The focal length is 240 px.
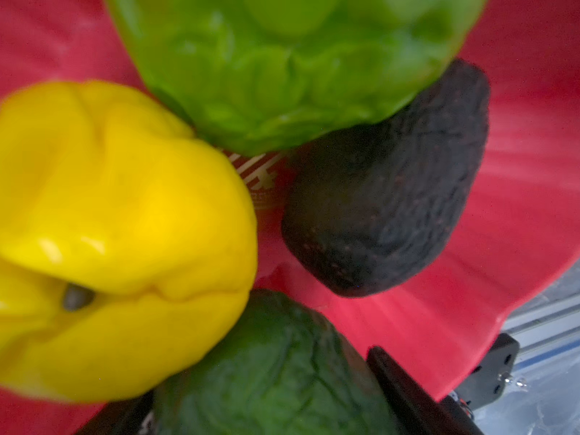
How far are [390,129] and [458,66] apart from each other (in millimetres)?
29

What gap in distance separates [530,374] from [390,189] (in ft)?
1.02

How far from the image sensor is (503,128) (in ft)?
0.35

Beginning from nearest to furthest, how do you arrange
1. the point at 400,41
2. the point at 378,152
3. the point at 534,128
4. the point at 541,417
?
the point at 400,41 < the point at 378,152 < the point at 534,128 < the point at 541,417

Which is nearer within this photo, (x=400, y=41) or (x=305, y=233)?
(x=400, y=41)

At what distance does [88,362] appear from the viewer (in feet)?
0.14

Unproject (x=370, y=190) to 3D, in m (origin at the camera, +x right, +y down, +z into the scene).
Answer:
(0.021, -0.007, 0.066)

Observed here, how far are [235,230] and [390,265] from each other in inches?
1.83

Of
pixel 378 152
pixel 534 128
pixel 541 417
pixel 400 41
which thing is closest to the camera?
pixel 400 41

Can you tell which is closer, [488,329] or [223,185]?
[223,185]

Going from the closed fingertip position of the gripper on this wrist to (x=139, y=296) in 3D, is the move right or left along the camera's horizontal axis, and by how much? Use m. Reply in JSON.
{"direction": "left", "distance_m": 0.020}

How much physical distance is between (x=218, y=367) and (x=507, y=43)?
139 mm

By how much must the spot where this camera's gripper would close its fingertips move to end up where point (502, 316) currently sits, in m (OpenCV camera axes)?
(0.094, -0.013, 0.012)

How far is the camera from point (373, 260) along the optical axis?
0.229 feet

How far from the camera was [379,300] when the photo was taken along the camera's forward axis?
128 millimetres

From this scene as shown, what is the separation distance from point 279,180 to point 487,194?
94 mm

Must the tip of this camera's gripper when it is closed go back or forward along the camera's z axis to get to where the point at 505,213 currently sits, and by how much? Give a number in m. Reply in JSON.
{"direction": "forward", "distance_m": 0.018}

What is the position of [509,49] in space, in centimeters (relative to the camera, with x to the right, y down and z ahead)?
(8.1, -5.8, 9.6)

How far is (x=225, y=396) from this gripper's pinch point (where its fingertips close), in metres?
0.05

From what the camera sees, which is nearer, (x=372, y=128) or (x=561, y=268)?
(x=372, y=128)

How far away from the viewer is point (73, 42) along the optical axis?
7.2 centimetres

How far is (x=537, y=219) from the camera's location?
0.352 ft

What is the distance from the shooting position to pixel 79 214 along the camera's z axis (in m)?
0.04

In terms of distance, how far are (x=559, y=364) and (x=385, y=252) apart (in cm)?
32.8

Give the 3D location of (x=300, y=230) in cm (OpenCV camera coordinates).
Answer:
(0.3, 0.4, 8.0)

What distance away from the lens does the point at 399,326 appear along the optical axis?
12.4cm

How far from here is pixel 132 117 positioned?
0.04 m
